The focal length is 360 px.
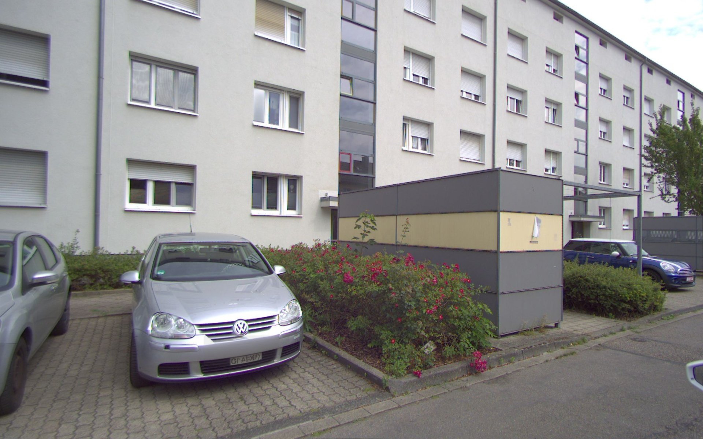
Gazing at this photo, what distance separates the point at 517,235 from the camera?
206 inches

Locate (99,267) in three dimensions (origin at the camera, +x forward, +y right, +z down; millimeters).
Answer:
(8055, -5700, 972)

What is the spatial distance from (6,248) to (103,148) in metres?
6.62

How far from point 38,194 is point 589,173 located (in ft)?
88.1

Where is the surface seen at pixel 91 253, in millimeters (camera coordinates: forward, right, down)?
(8183, -5954, 685)

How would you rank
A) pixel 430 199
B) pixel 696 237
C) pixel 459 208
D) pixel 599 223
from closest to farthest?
pixel 459 208
pixel 430 199
pixel 696 237
pixel 599 223

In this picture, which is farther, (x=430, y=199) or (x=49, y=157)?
(x=49, y=157)

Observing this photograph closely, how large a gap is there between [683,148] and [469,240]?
20.6m

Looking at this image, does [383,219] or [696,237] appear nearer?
[383,219]

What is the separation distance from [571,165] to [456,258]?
67.3ft

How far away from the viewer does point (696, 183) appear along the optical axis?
62.9 ft

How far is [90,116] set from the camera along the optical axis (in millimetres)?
9251

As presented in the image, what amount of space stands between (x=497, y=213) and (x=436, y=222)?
1092mm

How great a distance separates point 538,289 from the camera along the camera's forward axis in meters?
5.44

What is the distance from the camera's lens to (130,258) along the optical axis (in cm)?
907

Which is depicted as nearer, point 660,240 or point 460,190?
point 460,190

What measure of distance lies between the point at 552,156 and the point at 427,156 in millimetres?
10268

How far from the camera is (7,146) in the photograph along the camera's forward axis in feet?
28.3

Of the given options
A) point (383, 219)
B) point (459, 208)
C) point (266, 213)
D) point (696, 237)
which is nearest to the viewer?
point (459, 208)

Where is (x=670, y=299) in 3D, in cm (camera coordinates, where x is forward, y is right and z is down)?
(825, 723, 170)

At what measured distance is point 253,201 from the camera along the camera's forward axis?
1191 centimetres

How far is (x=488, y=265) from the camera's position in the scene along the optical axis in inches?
198

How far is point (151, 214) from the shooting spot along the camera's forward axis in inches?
394
